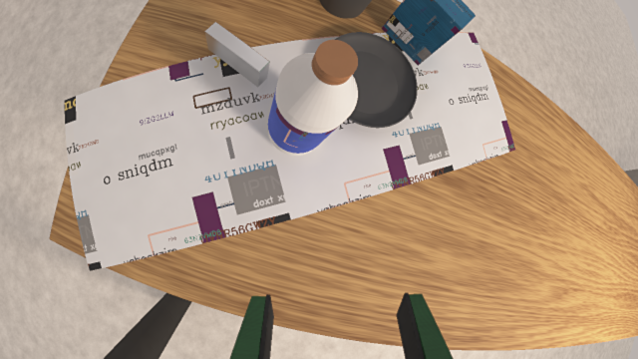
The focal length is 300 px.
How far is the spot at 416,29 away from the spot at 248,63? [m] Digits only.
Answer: 0.230
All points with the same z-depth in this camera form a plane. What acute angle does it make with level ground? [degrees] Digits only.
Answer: 15
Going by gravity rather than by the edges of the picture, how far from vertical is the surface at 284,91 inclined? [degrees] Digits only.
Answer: 31
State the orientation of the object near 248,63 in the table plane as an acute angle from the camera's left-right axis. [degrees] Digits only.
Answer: 37
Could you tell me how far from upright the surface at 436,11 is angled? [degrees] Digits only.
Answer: 1
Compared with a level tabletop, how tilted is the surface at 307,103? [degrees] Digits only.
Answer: 59
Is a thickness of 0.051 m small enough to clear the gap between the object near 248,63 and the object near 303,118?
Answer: nope
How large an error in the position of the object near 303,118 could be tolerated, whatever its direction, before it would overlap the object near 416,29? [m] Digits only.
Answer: 0.174
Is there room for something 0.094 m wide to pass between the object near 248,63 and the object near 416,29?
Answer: yep
